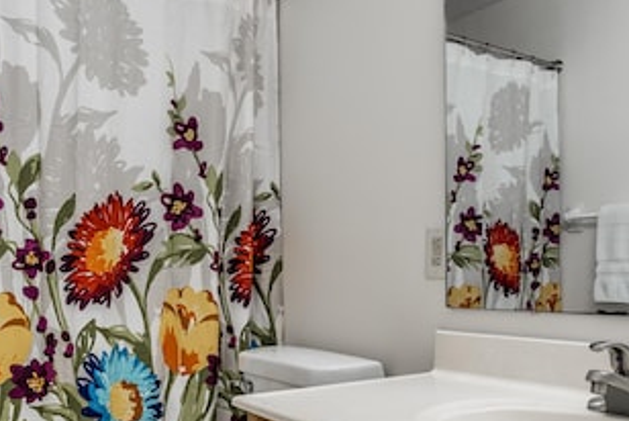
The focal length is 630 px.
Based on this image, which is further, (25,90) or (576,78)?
(25,90)

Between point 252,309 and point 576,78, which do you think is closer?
point 576,78

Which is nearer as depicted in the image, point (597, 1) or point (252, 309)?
point (597, 1)

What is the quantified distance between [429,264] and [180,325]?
31.1 inches

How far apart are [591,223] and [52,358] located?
1.40 m

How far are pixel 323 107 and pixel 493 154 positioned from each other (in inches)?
26.6

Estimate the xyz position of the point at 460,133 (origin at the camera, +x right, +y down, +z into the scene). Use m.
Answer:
(0.35, -0.18, 1.56)

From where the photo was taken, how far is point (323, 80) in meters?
2.03

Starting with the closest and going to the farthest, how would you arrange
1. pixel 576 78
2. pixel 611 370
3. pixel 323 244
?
pixel 611 370 < pixel 576 78 < pixel 323 244

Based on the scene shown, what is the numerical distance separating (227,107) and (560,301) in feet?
4.02

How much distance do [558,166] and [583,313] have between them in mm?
317

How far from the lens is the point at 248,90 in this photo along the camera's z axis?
7.03ft

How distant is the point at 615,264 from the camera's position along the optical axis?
125 cm

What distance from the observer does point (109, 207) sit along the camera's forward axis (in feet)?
6.00

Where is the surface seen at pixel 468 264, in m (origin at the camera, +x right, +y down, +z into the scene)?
(0.37, 0.14, 1.52)

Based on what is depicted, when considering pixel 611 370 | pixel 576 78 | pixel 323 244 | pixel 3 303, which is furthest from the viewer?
pixel 323 244

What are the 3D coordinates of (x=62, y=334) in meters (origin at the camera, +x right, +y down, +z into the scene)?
(-0.70, 0.35, 1.72)

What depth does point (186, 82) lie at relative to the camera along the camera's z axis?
2.03 metres

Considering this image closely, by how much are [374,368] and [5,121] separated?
119 centimetres

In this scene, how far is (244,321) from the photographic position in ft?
6.71

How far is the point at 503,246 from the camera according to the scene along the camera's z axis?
1461 millimetres

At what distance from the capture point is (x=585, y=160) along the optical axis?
133 centimetres

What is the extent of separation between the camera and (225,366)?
1986 mm
